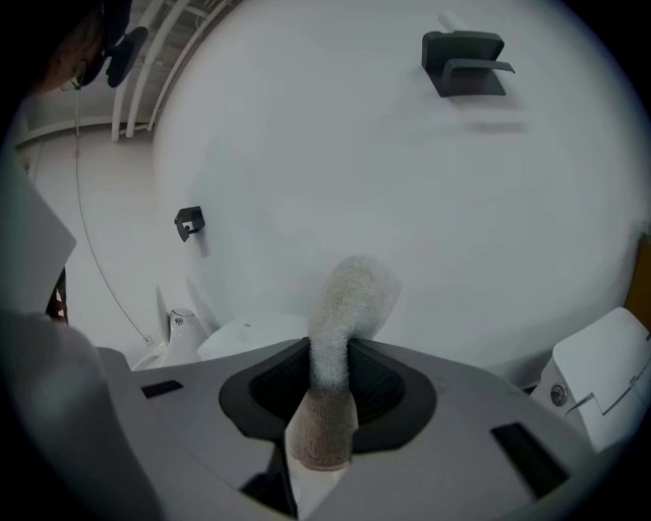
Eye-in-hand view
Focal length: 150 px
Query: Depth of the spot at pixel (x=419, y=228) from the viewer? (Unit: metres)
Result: 0.31 m
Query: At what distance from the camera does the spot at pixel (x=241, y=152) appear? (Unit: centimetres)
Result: 44 cm
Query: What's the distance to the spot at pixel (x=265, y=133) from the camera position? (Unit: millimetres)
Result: 378 mm
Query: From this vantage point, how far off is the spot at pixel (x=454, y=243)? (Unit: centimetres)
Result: 28 cm
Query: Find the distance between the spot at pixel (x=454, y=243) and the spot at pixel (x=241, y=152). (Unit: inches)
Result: 28 in
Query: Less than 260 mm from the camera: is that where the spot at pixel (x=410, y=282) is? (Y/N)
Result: N
